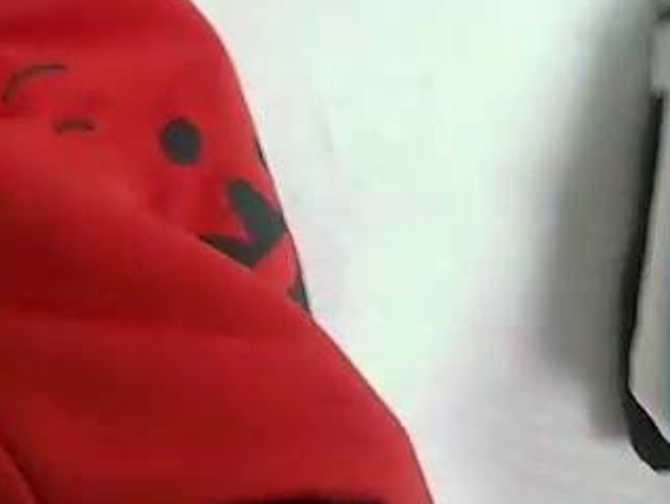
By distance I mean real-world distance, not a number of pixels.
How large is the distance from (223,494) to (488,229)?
0.150 metres

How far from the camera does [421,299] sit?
241 mm

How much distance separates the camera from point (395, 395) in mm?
233

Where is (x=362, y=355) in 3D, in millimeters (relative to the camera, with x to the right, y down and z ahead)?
(7, 26, 235)

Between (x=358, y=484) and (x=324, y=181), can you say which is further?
(x=324, y=181)

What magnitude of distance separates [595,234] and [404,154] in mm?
56

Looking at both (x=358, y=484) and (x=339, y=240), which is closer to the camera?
(x=358, y=484)

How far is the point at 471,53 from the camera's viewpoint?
0.265 metres

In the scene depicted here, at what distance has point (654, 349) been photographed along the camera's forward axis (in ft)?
0.692

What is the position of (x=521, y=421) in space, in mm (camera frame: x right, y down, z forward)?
(47, 43, 234)

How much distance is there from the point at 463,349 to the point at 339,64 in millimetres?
84

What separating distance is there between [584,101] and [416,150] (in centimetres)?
5.1

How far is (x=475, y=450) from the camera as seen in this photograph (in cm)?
23.1

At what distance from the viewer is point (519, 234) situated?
0.250 m

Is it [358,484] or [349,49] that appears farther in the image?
[349,49]

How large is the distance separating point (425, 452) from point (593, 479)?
44 mm

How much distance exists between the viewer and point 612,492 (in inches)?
9.07

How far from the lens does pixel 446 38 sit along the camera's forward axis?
0.871 ft

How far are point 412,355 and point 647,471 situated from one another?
0.222 feet

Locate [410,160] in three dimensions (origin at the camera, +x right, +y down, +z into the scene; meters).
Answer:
(0.020, -0.024, 0.253)

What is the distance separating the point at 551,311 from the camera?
9.59 inches
